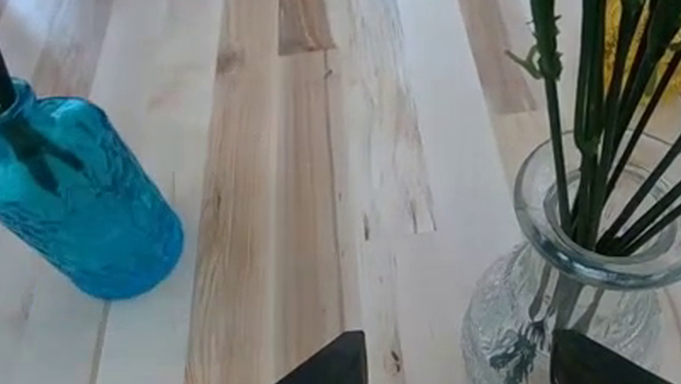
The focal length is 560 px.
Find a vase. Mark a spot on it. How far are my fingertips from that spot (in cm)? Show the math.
Where the fingertips would meet: at (464, 359), depth ≈ 10.9 cm
Vase: at (51, 174), depth ≈ 22.6 cm
Ahead = object depth - fingertip depth = 22.6 - 10.9 = 11.7 cm
Right of the fingertips ≈ -15.8 cm
Down from the fingertips ≈ -5.6 cm
Distance = sqrt(ahead^2 + right^2 + down^2) = sqrt(11.7^2 + (-15.8)^2 + (-5.6)^2) = 20.4 cm
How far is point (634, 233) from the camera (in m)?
0.147
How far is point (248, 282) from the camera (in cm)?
29.0
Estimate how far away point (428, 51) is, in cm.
37.4
